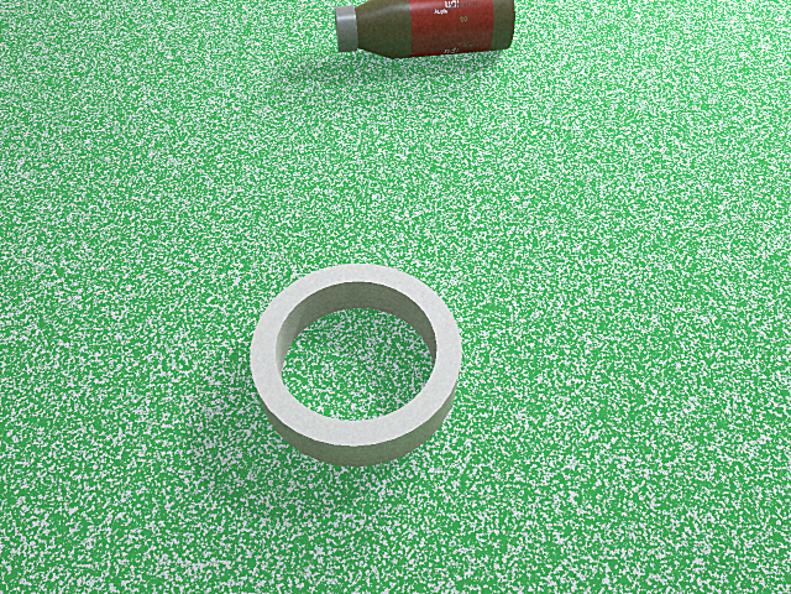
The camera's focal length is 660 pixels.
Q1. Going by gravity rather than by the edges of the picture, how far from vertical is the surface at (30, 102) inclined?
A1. 90°

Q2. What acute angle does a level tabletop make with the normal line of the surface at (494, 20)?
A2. 27°

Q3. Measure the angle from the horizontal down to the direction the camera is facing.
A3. 55°

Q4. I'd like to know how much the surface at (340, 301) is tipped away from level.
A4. 90°

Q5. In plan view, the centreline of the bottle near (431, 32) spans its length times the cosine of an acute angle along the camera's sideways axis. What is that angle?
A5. 9°

